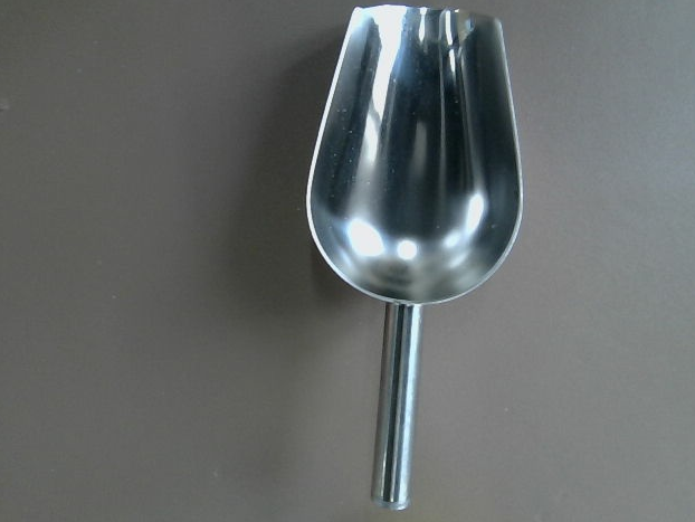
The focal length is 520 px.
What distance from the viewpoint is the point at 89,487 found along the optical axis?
0.941 feet

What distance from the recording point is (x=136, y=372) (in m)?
0.277

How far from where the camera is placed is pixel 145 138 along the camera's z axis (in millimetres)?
260

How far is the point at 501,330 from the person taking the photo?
26.7 cm

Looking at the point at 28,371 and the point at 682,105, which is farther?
the point at 28,371

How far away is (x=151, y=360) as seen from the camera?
0.276 m

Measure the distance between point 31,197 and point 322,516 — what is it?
0.229m

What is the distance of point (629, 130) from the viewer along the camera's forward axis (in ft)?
0.825

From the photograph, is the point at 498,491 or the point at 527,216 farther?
the point at 498,491

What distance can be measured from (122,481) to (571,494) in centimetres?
24.6

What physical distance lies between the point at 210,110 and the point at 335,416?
17.1 cm

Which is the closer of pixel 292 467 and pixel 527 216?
pixel 527 216

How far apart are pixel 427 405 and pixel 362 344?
0.048 meters

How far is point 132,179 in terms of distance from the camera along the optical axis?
0.862 ft

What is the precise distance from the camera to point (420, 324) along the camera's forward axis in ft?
0.862

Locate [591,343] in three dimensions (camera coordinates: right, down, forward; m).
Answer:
(0.127, 0.043, 0.267)

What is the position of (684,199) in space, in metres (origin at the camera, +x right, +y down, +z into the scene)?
(0.168, -0.031, 0.255)

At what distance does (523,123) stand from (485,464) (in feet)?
0.589

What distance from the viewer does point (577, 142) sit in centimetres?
25.3

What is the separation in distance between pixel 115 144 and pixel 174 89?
0.134 feet

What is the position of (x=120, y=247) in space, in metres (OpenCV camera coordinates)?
(-0.117, -0.007, 0.268)
